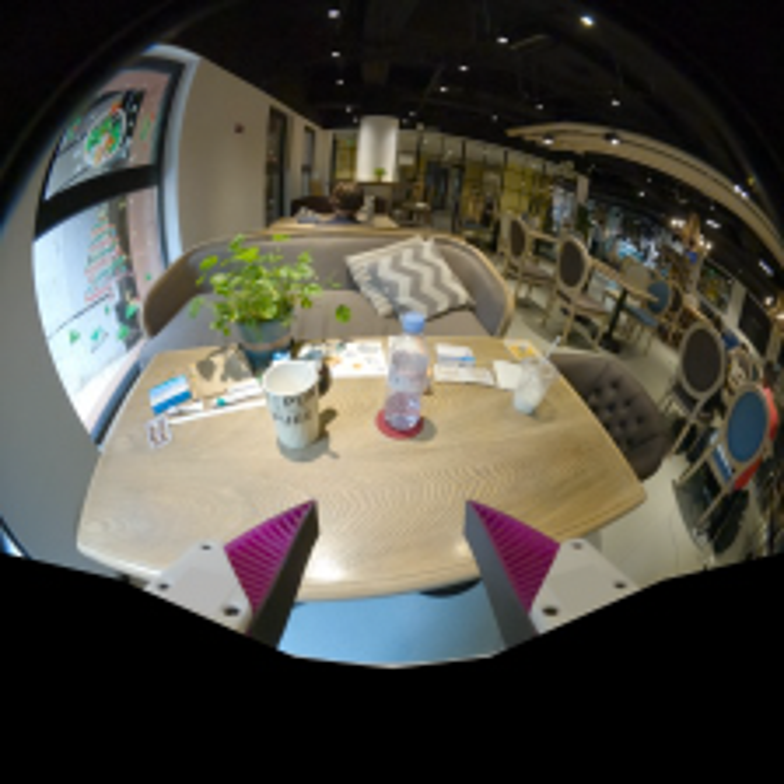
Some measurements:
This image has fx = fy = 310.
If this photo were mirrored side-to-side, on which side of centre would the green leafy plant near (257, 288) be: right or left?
right
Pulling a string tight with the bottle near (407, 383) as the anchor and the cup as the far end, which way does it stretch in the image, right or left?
left
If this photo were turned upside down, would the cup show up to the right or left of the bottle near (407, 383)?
right
